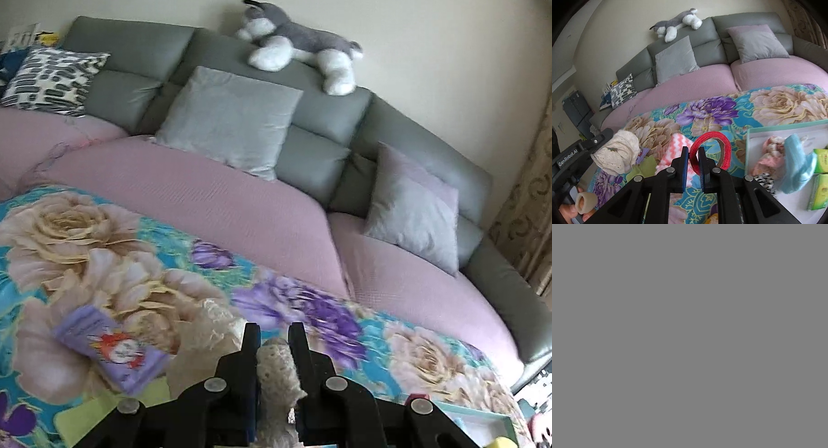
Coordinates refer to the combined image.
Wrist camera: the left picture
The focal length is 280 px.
### What's the length of the vector from the purple tissue pack near (113, 348) to the point at (154, 388), in cm? Format: JSON
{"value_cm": 5.1}

### How far away from the viewer does the point at (422, 187) sit, in cm? Format: JSON
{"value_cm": 88.2}

### Determine whether the purple tissue pack near (113, 348) is located at a distance greater than 9.5 cm from the camera. Format: JSON
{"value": true}

### Which of these is closer to the viewer: the point at (154, 388) or the point at (112, 294)? Format: JSON
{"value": "point at (154, 388)"}

### What's the range from the camera to the point at (397, 245), in cm? Format: JSON
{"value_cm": 82.4}

### Please report the distance between the lens and the point at (132, 90). Give it in cm. Format: JSON
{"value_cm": 91.9}

